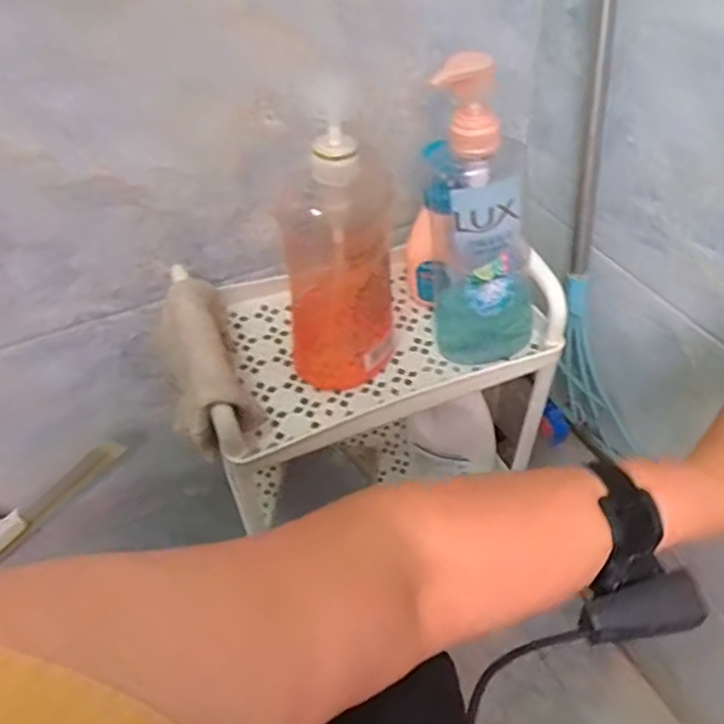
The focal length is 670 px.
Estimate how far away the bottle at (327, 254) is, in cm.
55.4
